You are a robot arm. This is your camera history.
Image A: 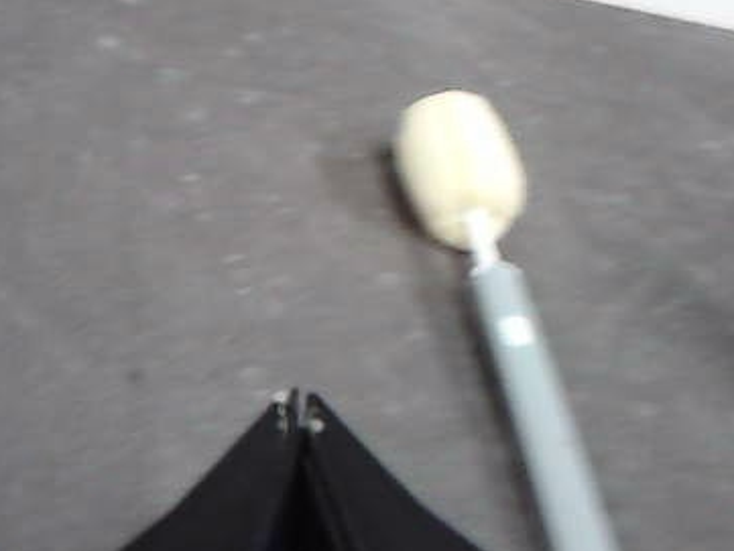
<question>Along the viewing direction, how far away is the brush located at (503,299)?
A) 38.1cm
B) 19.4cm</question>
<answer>A</answer>
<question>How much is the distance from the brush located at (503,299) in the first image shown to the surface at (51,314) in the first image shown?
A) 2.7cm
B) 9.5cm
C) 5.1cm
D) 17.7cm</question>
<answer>D</answer>
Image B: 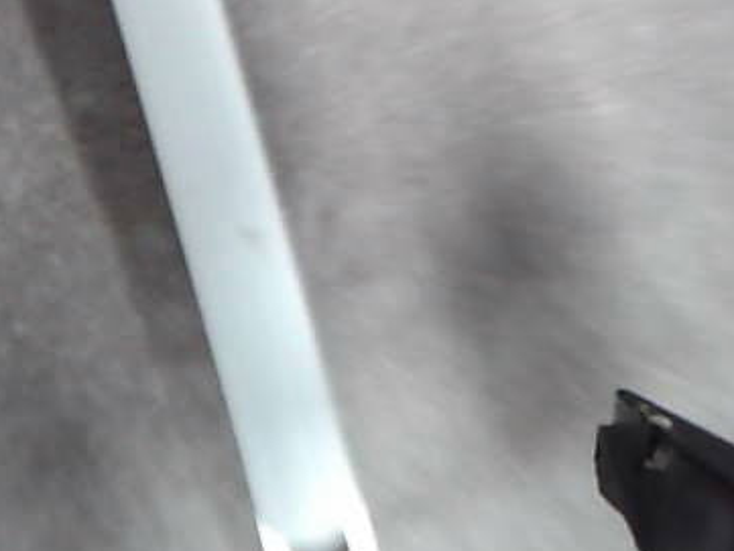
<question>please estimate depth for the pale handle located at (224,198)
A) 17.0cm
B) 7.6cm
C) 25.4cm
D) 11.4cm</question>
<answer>A</answer>
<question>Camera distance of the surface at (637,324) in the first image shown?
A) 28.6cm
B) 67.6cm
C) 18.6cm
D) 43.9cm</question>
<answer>D</answer>
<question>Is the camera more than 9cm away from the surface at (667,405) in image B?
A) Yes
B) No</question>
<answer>A</answer>
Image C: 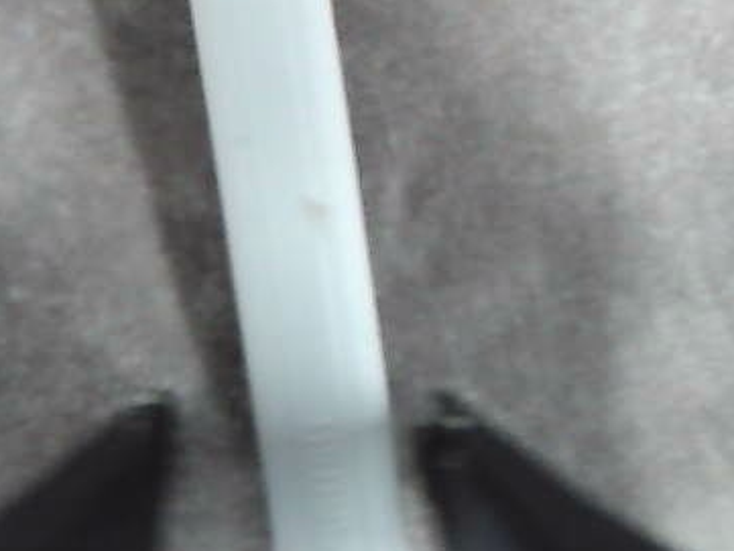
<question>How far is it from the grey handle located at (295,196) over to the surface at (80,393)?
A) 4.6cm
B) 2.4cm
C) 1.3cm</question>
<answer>A</answer>
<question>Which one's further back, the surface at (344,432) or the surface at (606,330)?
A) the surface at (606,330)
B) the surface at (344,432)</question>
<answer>A</answer>
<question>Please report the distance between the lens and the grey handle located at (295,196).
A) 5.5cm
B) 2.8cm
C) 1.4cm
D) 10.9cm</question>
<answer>D</answer>
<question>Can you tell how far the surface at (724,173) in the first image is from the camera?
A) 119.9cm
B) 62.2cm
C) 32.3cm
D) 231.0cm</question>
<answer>B</answer>
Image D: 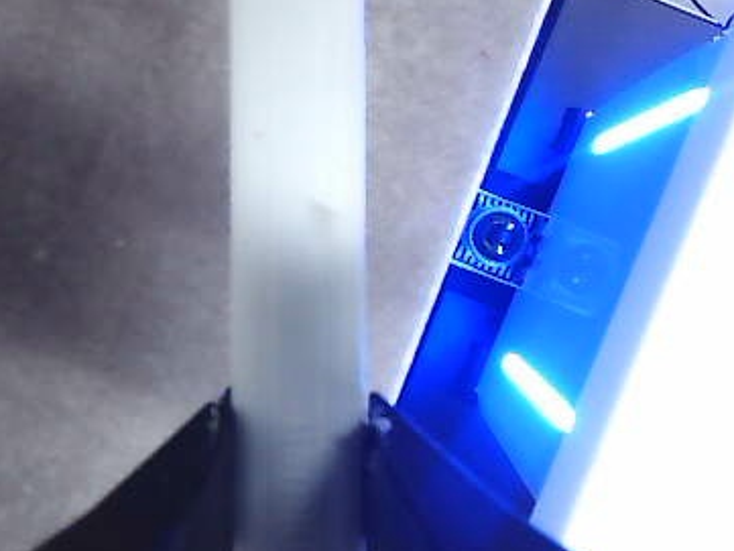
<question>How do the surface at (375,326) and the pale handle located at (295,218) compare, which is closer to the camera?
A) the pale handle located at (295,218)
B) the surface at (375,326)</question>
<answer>A</answer>
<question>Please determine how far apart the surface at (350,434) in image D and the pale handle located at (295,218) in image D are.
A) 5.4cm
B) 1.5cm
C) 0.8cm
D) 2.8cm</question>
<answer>D</answer>
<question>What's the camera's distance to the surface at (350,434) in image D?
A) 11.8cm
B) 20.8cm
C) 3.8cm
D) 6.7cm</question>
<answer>A</answer>
